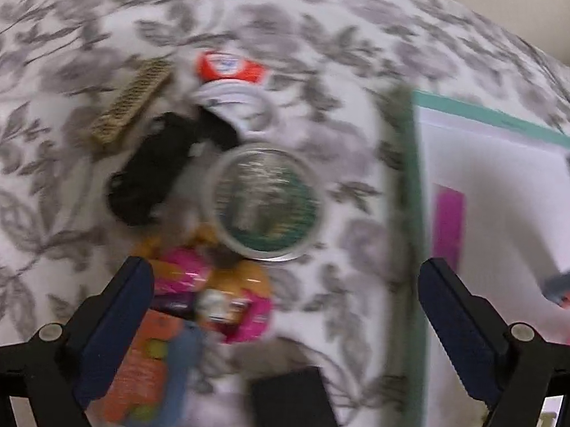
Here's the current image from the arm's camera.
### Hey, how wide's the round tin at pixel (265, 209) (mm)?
Around 66 mm across.

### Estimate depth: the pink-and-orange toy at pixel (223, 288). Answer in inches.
6.1 in from the camera.

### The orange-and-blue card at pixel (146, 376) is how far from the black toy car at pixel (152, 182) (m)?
Looks like 0.106 m.

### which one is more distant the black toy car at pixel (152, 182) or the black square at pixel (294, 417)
It's the black toy car.

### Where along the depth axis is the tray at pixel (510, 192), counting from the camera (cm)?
Close to 24.4 cm.

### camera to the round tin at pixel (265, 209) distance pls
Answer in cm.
I'd estimate 18.5 cm.

